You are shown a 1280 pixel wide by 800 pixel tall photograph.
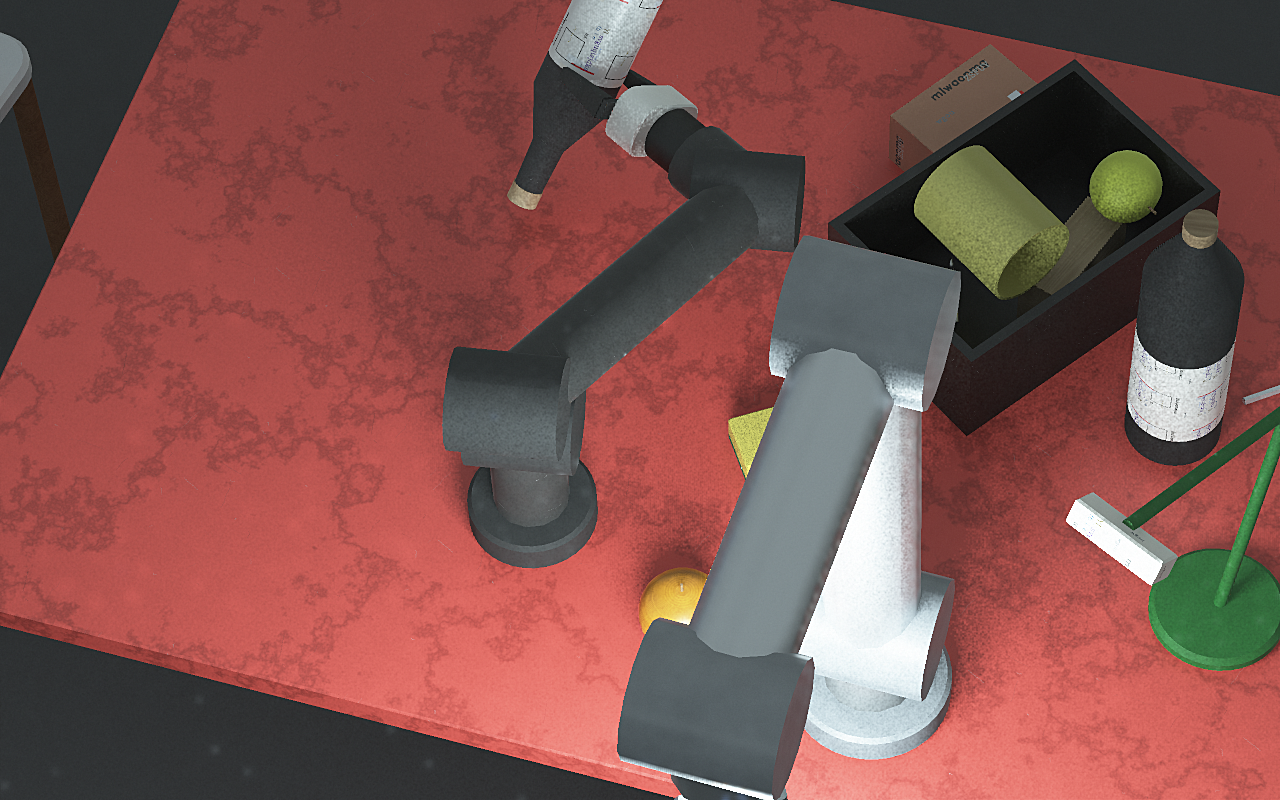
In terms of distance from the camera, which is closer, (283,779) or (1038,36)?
(283,779)

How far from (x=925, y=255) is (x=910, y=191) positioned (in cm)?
9.9

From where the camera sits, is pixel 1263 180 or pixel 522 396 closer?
pixel 522 396

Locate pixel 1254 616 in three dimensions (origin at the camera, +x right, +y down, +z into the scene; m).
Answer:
(0.541, 0.191, 3.480)

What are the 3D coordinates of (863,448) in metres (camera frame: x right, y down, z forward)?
(0.163, 0.035, 2.887)

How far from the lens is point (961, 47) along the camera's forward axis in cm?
387.2

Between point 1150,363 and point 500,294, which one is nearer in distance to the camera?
point 1150,363

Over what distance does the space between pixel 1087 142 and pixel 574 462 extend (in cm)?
64.5

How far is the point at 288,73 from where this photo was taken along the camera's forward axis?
3.88 meters

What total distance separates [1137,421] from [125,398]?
0.93 metres

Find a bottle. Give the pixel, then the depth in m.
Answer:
(1184, 344), 3.433 m

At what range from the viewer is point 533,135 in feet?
12.20

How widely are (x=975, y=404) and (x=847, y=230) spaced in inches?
7.76

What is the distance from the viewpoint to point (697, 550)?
140.11 inches

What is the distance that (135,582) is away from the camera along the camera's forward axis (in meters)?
3.56

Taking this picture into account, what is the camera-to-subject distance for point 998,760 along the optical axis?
3.43 meters

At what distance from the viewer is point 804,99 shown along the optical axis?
3.84m

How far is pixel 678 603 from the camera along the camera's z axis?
135.64 inches
